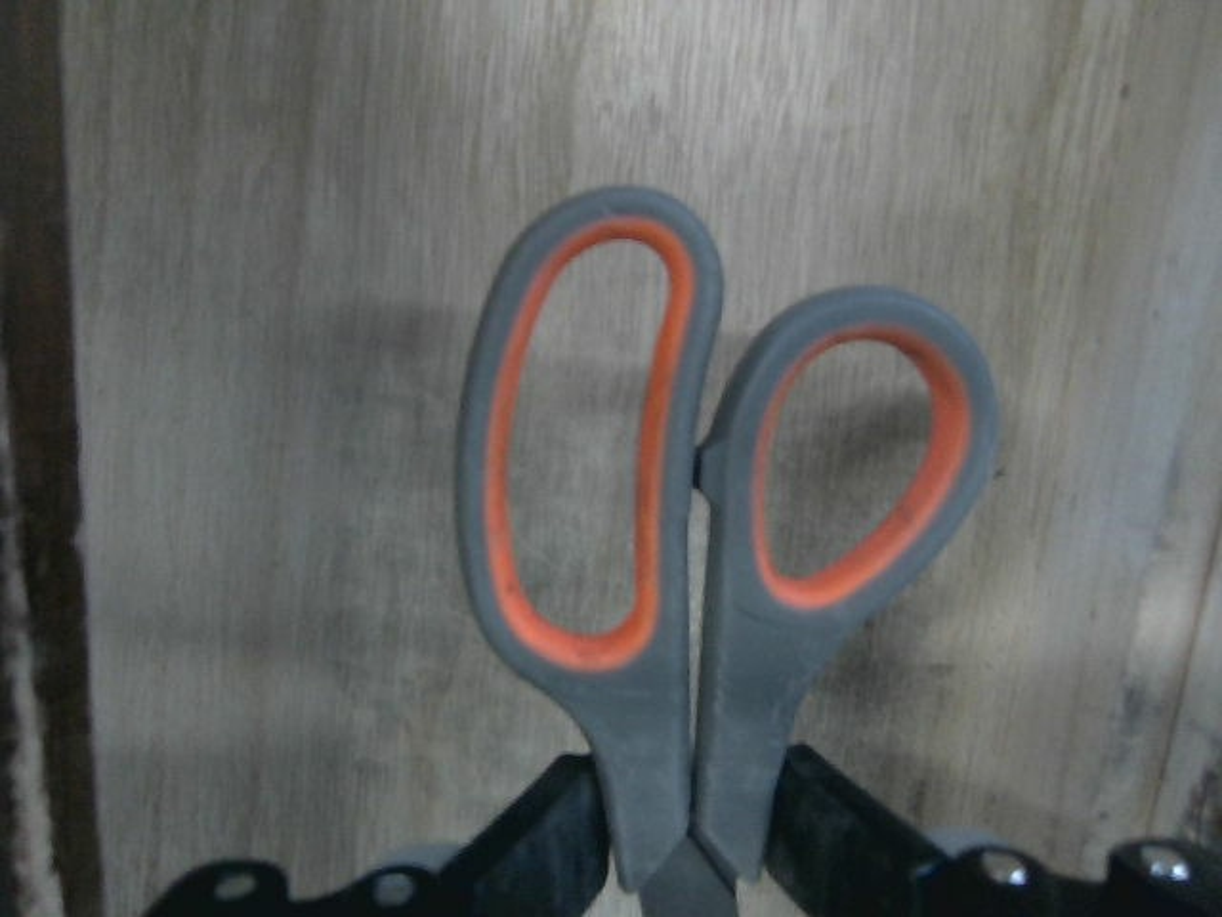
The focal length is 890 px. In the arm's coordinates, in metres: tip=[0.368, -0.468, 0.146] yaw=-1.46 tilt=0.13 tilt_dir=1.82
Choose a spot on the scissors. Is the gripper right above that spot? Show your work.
Scissors: pixel (652, 747)
Spot straight below the gripper: (680, 780)
Gap right in the image ≈ -0.003 m
Gap up in the image ≈ 0.016 m
Image right, in the arm's axes = (cos(yaw), sin(yaw)) = (cos(-1.46), sin(-1.46)) = (0.111, -0.994)
Image up, in the arm's axes = (-sin(yaw), cos(yaw)) = (0.994, 0.111)
Move = gap right · image right + gap up · image up = -0.003 · (0.111, -0.994) + 0.016 · (0.994, 0.111) = (0.016, 0.005) m
New position = tip + move = (0.368, -0.468) + (0.016, 0.005) = (0.384, -0.463) m
Length of the move = √(0.016² + 0.005²) = 0.017 m
Lined up (within 0.02 m)? 0.017 < 0.02, so yes
